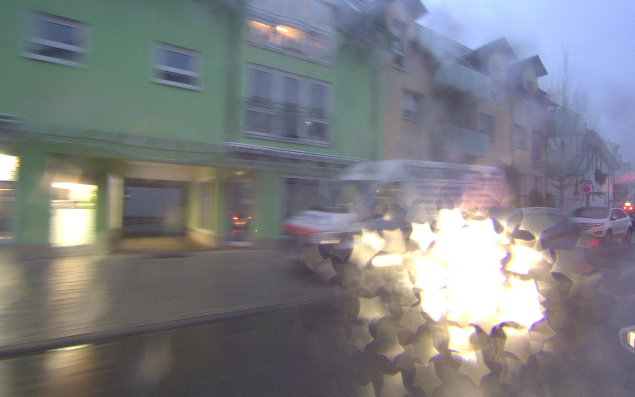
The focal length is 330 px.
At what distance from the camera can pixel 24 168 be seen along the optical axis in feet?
24.2

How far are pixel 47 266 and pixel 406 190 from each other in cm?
841

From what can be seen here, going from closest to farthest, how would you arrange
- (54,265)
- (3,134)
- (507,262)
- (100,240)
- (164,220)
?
1. (507,262)
2. (3,134)
3. (54,265)
4. (100,240)
5. (164,220)

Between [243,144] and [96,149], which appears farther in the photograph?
[243,144]

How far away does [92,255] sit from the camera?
7.90m

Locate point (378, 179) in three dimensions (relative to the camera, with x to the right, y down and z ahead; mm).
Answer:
(1219, -434, 6820)

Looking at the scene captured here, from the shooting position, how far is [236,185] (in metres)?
10.6

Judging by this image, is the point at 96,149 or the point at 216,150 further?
the point at 216,150

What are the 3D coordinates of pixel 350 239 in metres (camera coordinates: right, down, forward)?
(0.59, 0.72, 6.39)

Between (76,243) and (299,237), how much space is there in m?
6.37

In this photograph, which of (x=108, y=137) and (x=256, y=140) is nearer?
(x=108, y=137)

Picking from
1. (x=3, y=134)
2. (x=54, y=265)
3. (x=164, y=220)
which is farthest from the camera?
(x=164, y=220)

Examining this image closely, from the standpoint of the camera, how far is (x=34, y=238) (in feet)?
24.5

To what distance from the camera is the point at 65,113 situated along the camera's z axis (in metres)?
7.78

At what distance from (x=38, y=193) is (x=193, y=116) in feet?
13.0

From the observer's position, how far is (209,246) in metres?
10.2

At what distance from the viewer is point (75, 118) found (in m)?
7.85

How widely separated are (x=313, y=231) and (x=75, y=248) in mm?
6701

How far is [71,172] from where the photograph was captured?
834cm

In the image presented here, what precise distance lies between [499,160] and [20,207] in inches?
801

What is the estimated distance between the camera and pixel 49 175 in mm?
7717

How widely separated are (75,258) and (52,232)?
2.95 feet

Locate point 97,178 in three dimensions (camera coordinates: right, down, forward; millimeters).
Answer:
(-6095, -601, 8911)
